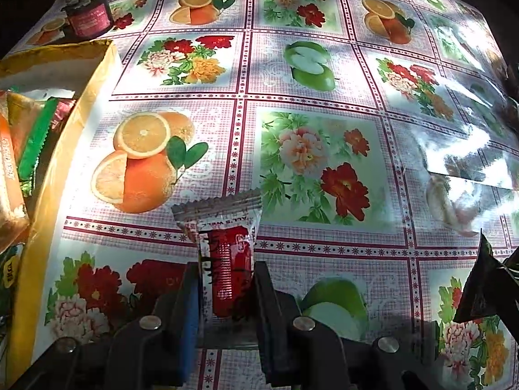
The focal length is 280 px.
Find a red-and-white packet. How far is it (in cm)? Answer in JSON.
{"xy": [223, 224], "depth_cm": 11.4}
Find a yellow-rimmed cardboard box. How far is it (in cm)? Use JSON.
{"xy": [87, 70], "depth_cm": 23.7}
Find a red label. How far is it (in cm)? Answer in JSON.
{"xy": [89, 22], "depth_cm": 26.9}
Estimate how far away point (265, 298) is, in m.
0.092
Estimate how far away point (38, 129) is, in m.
0.158
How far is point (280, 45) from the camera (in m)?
0.252
